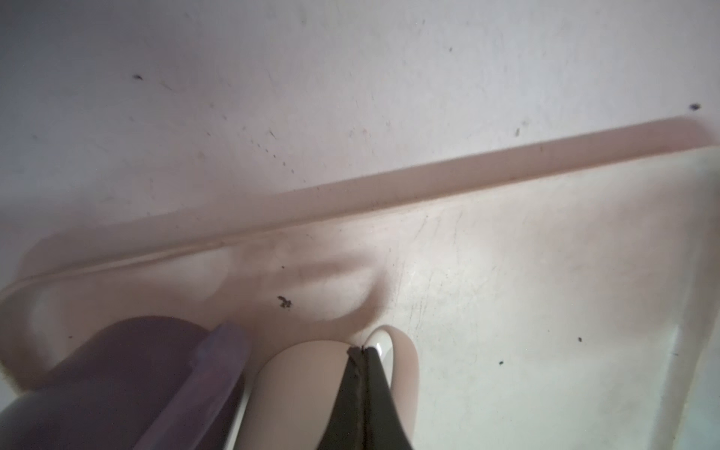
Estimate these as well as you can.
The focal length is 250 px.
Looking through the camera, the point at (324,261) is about 130 mm away.
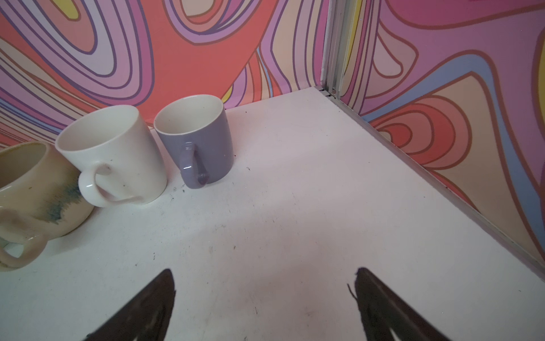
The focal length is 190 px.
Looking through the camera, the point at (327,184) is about 249 mm away.
